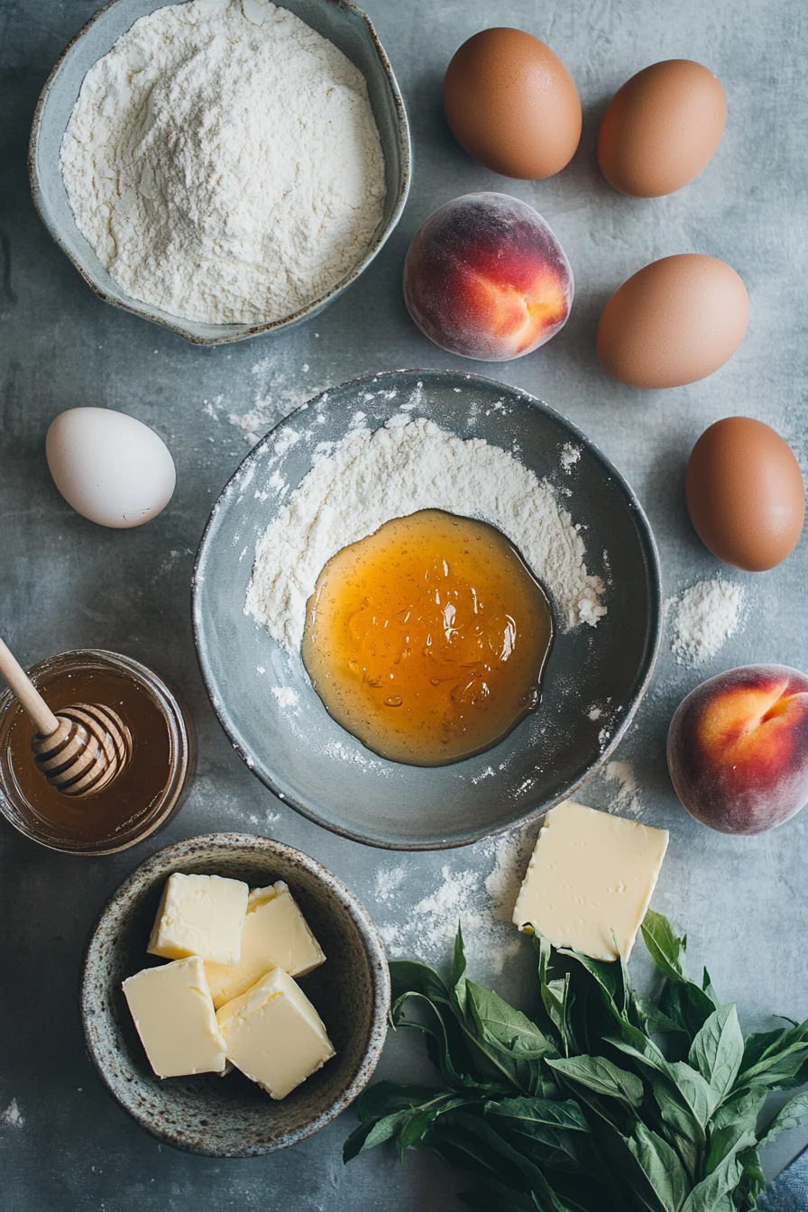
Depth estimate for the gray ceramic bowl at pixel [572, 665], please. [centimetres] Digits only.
51.6

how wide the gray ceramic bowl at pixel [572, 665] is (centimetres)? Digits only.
18.5

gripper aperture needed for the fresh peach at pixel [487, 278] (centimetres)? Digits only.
6.6

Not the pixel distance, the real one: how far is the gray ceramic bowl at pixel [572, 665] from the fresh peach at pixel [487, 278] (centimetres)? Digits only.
15.7

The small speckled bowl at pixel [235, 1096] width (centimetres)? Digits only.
12.0

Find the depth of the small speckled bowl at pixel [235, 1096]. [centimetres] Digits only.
49.6

